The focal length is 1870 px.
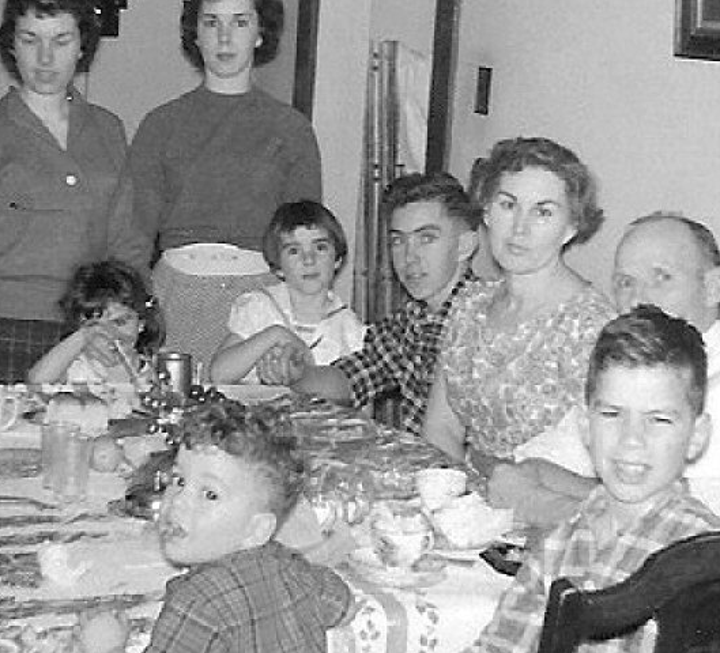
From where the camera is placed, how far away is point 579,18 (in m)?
4.34

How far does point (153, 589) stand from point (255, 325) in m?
1.70

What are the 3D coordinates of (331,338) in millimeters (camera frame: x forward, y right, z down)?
(3989, -61, 25)

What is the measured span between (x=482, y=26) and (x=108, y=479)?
7.51 ft

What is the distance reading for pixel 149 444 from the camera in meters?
3.05

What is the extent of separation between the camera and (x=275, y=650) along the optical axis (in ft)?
6.88

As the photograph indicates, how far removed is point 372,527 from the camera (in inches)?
101

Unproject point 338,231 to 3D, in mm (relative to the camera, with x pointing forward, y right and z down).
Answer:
(4005, -47, -202)

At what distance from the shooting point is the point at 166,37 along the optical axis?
562 centimetres

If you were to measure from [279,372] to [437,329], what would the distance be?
1.08 feet

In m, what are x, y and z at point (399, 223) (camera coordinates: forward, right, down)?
(3.84, 0.08, -0.21)

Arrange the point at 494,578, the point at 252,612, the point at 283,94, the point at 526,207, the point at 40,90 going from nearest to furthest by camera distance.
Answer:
1. the point at 252,612
2. the point at 494,578
3. the point at 526,207
4. the point at 40,90
5. the point at 283,94

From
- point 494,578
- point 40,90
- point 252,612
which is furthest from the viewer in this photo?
point 40,90

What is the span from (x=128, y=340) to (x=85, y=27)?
792mm

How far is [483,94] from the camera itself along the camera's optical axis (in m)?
4.78

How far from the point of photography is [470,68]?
192 inches

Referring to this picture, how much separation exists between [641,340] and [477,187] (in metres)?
1.04

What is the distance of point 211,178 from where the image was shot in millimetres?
4468

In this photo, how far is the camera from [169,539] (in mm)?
2178

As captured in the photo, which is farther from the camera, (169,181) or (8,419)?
(169,181)

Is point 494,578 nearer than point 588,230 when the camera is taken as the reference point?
Yes

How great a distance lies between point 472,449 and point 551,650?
1.41m

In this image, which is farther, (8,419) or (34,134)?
(34,134)
